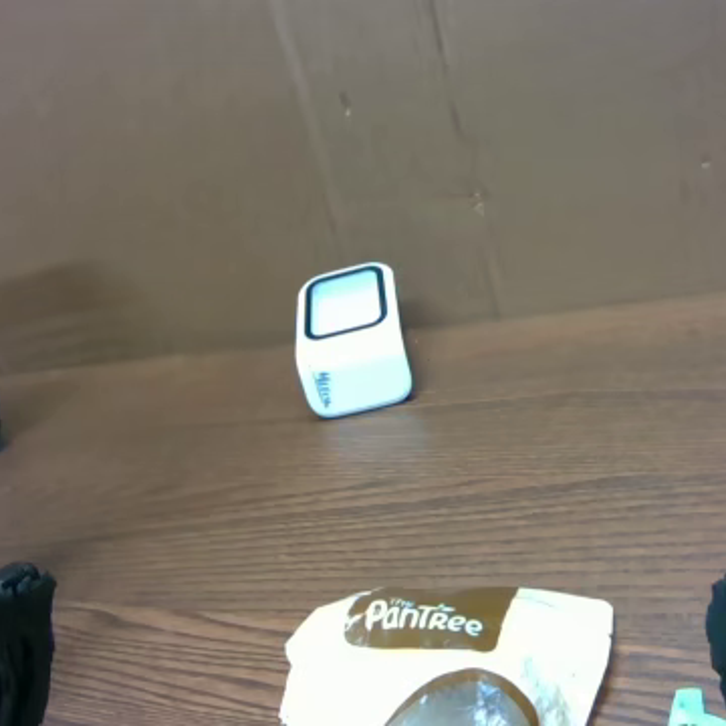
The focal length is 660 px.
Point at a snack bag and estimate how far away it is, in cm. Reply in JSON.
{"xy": [487, 656], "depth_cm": 26.0}
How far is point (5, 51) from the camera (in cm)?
68.9
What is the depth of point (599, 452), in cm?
41.6
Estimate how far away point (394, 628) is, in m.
0.283
